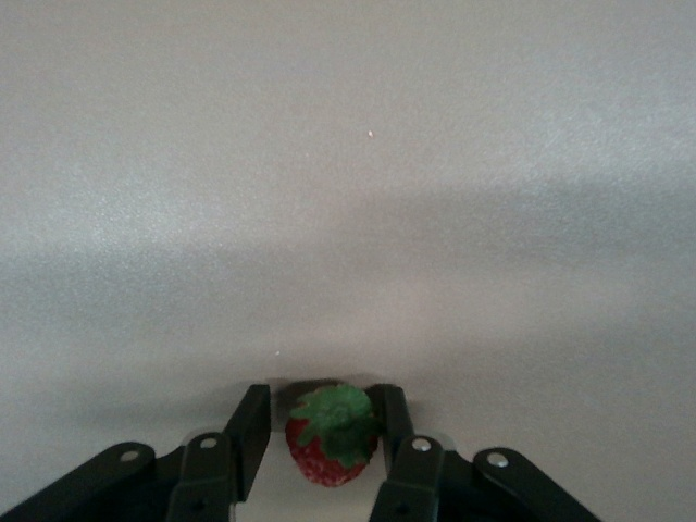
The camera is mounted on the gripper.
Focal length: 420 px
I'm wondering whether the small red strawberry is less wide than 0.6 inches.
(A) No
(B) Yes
A

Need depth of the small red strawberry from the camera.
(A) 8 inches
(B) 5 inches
B

